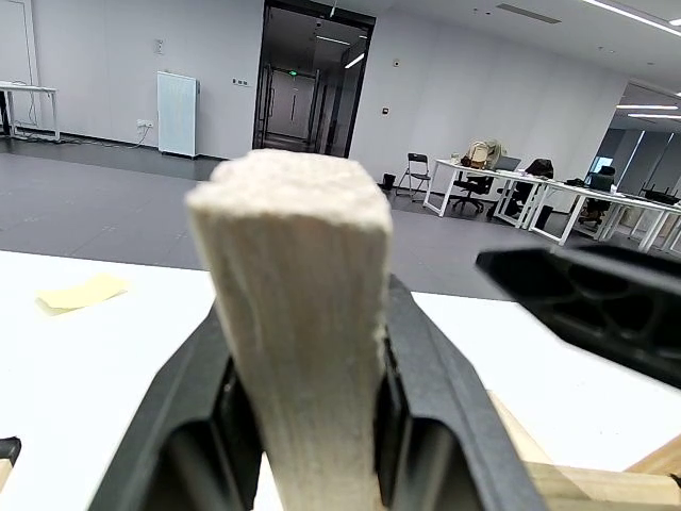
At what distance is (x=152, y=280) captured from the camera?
0.415 meters

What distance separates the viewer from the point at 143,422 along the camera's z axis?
2.08 inches

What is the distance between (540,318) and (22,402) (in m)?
0.335

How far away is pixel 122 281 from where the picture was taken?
0.401 m

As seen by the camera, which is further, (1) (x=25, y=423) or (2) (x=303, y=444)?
(1) (x=25, y=423)

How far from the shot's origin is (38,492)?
186 mm

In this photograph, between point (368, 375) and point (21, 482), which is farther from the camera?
point (21, 482)

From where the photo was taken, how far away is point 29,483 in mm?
188

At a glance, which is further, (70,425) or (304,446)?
(70,425)

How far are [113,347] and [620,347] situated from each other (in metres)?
0.361

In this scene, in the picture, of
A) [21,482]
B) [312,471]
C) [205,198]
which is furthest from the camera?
[21,482]

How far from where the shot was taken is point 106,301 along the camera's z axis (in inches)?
14.21

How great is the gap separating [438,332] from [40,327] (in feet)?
1.286

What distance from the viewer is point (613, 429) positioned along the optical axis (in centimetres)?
33.4

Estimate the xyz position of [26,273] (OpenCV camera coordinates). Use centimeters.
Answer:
(-36.7, 0.8, 37.9)

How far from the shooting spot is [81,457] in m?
0.209

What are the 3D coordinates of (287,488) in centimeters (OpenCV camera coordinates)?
(-1.1, 5.0, 7.4)

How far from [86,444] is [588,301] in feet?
0.962

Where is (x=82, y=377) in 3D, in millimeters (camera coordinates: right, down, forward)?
(-209, 92, 267)

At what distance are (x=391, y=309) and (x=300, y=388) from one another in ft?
0.079

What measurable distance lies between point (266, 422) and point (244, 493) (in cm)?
1.5

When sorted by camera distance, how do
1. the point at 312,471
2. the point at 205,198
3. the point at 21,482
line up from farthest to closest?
the point at 21,482 > the point at 312,471 > the point at 205,198

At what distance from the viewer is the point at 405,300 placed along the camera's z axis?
0.070m
